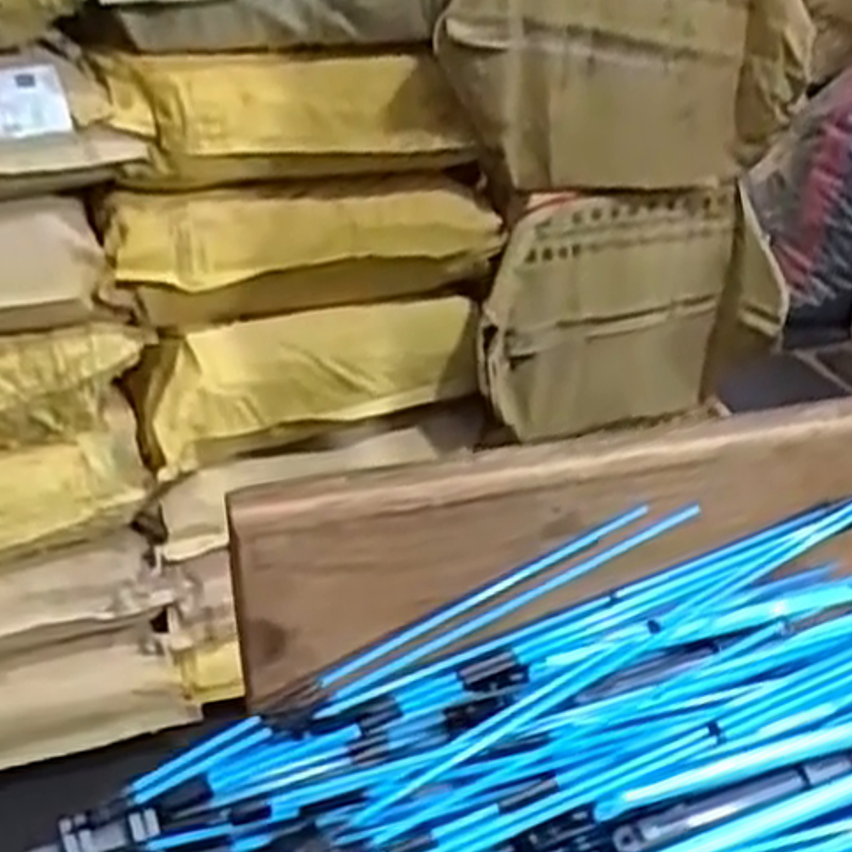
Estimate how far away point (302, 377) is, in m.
1.34
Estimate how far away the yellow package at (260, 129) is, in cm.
127.9
